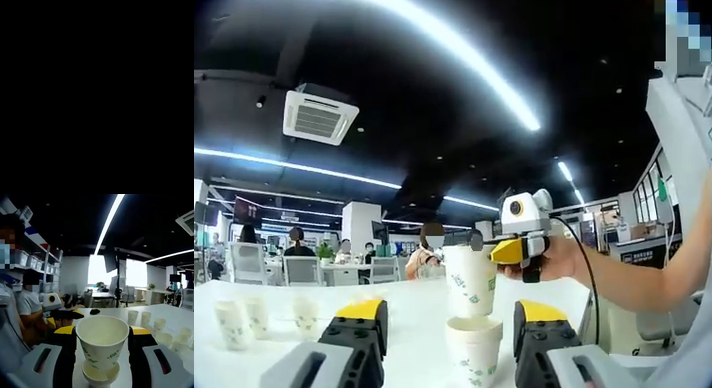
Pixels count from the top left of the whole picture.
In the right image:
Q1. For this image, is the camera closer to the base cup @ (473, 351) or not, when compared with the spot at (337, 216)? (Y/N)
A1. Y

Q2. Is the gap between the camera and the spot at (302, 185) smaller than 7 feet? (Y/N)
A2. N

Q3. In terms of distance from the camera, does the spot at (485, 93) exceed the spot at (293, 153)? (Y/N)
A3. N

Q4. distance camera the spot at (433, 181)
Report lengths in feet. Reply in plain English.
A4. Estimated at 15.1 feet.

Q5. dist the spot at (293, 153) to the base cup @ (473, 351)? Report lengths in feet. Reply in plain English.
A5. Close to 12.8 feet.

